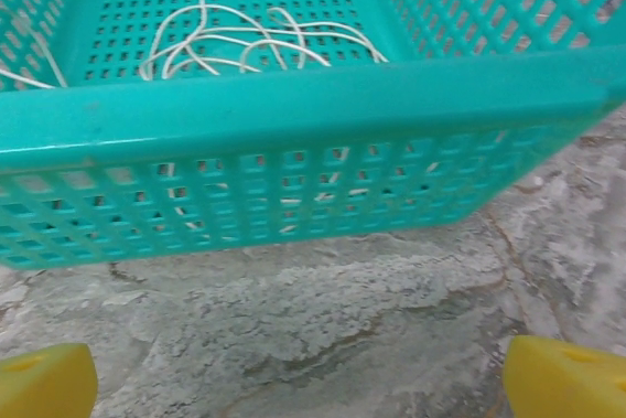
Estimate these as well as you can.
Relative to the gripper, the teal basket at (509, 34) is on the right.
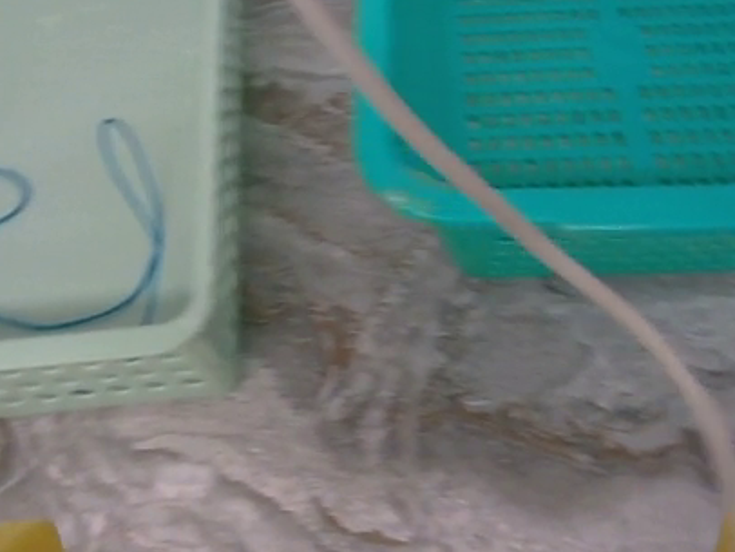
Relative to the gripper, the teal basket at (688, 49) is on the right.
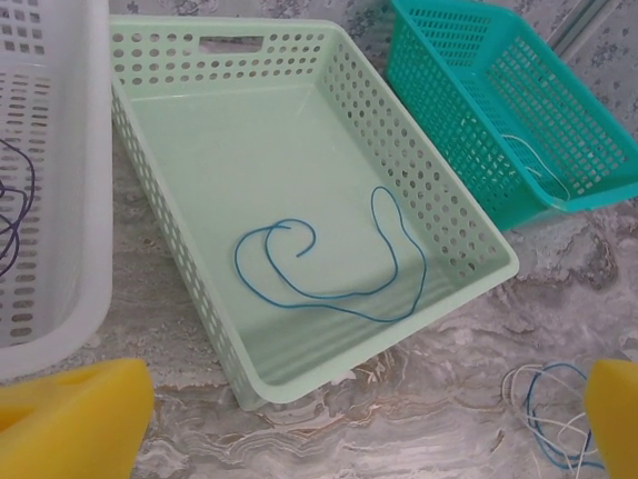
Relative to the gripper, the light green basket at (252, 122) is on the left.
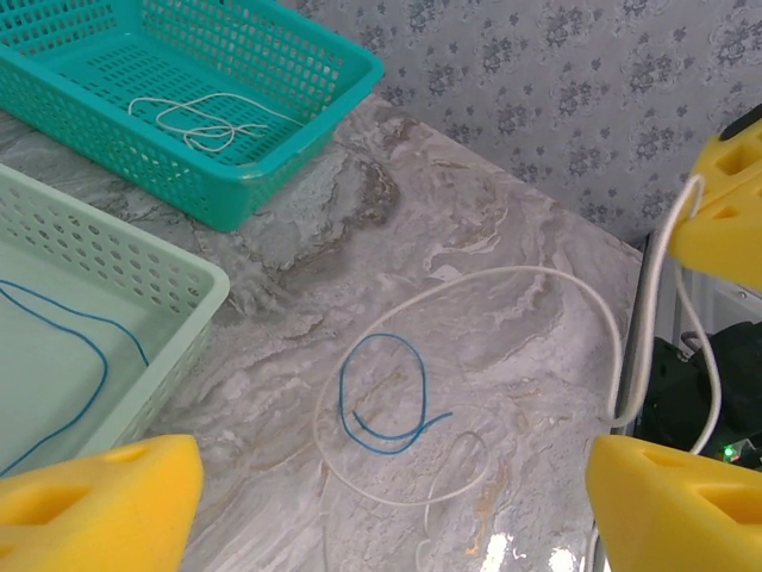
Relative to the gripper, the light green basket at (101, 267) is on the left.
